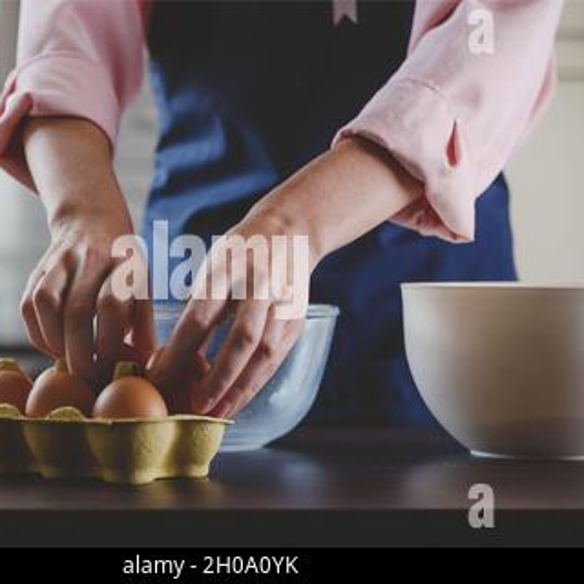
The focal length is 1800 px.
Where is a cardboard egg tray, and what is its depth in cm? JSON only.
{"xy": [44, 442], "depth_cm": 121.5}
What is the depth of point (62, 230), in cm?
137.2
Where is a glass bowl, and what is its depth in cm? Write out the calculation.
Pixel: (281, 384)
Edge pixels: (159, 344), (318, 387)
Apparent span = √((318 - 159)² + (387 - 344)²) = 165 px
Actual span ≈ 12.5 cm
Distance from the camera = focal length × actual span / apparent span = 1800 × 12.5 / 165 = 136.4 cm
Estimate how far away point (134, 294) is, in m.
1.28
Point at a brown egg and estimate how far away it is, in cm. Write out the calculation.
Pixel: (130, 396)
Edge pixels: (99, 396), (163, 398)
Apparent span = √((163 - 99)² + (398 - 396)²) = 64 px
Actual span ≈ 4.3 cm
Distance from the camera = focal length × actual span / apparent span = 1800 × 4.3 / 64 = 120.9 cm
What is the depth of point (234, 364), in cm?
123.8
